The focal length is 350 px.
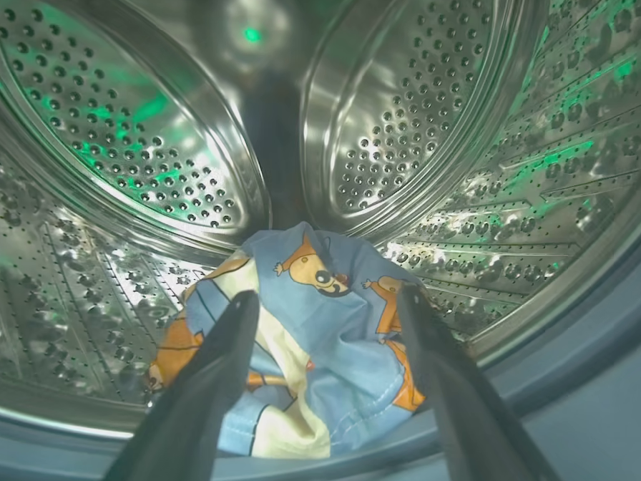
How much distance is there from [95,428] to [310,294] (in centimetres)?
11.5

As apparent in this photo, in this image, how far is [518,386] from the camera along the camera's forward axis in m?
0.132

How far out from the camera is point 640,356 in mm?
99

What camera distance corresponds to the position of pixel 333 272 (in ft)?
0.622

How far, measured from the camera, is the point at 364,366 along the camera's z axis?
0.520 feet

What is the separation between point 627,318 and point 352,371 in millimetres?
106

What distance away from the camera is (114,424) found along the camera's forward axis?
167 mm

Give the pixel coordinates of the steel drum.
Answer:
(96,127)

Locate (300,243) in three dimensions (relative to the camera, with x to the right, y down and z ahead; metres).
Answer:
(-0.011, 0.002, 0.197)

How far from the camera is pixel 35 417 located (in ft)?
0.492

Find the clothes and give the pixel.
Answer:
(318,350)

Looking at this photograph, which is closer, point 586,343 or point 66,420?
point 586,343

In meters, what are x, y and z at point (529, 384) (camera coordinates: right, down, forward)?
(0.080, 0.056, 0.128)

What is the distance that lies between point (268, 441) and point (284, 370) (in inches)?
1.26

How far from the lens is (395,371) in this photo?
159 millimetres

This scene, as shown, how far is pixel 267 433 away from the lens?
0.164m

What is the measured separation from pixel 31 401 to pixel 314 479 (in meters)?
0.129

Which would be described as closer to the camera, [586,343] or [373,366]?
[586,343]
